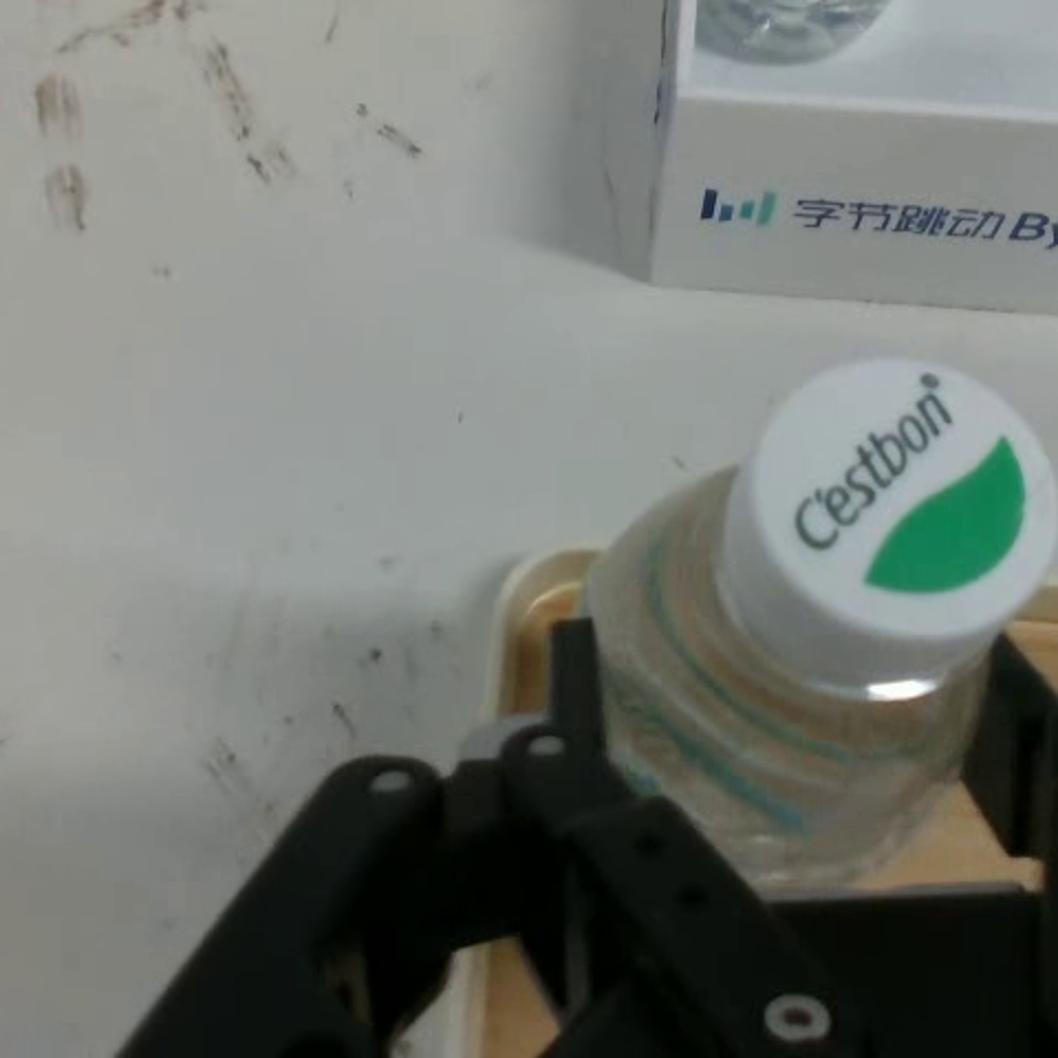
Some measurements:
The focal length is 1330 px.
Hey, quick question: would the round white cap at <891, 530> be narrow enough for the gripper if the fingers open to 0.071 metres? yes
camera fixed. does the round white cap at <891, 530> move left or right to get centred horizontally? left
